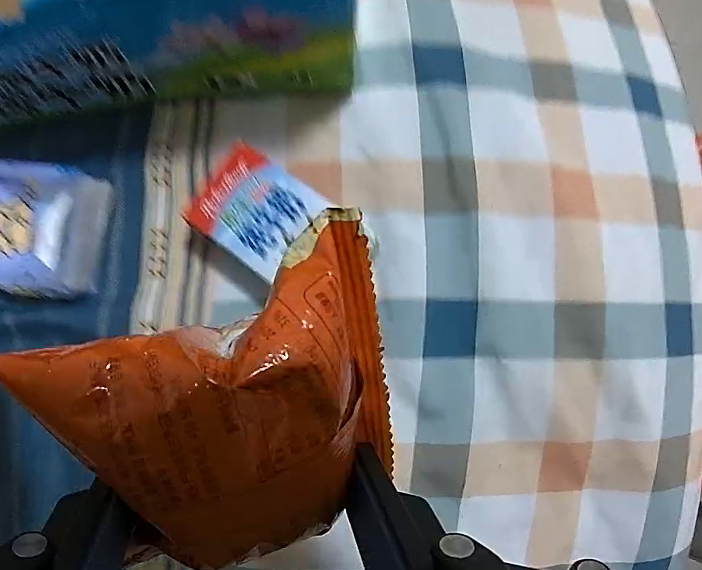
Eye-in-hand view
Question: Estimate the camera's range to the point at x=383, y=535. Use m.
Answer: 0.082

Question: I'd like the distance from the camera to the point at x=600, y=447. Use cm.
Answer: 23.1

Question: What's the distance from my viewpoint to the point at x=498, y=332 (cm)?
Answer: 23.9

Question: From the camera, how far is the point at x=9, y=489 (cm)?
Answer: 22.4

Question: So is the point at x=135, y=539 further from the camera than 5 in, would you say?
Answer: Nope

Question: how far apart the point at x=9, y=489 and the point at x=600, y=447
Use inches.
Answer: 13.9

